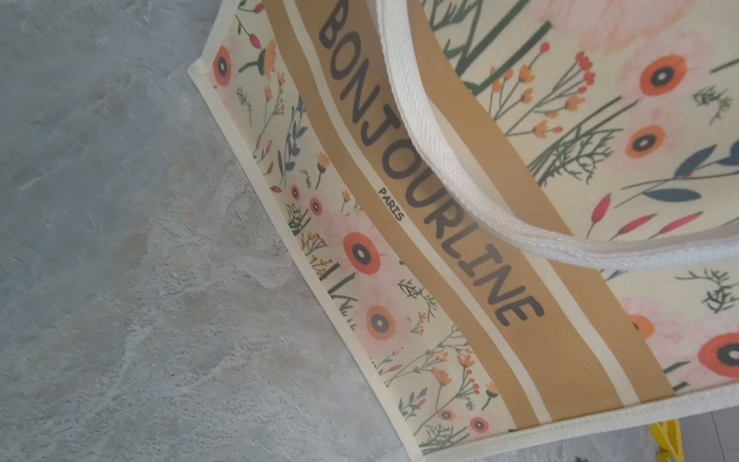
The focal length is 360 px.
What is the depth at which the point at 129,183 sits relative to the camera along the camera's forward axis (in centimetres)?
25.2

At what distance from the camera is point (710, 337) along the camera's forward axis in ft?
0.48

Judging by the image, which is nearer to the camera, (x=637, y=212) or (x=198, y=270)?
(x=637, y=212)

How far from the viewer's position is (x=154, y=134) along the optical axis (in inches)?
10.81

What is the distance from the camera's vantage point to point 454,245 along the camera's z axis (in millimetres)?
204

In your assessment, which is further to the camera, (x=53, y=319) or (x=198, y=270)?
(x=198, y=270)

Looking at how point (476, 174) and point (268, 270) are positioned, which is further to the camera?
point (268, 270)

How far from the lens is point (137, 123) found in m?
0.27

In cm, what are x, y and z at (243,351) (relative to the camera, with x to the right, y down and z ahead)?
(-8.4, 7.7, 24.3)

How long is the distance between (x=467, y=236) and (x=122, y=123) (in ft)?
0.79

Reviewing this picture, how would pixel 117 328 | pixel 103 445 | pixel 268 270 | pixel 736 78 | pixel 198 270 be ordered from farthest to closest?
1. pixel 268 270
2. pixel 198 270
3. pixel 117 328
4. pixel 103 445
5. pixel 736 78

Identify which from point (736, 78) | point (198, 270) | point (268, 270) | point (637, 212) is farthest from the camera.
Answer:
point (268, 270)

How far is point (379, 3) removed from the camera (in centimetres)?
15.5

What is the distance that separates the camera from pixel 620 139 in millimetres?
147

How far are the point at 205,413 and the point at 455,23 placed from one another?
0.24 m

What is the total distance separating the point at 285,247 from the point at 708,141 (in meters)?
0.26

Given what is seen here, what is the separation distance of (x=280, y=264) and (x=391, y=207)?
110mm

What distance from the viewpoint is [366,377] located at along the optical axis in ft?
0.91

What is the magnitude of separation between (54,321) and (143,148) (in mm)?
117

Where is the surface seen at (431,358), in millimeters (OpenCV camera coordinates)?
(46, 87, 246)

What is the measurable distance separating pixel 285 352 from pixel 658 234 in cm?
23.4

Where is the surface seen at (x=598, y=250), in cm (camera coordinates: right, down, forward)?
(10.6, 0.9, 15.4)

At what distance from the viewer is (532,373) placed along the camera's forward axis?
201 millimetres
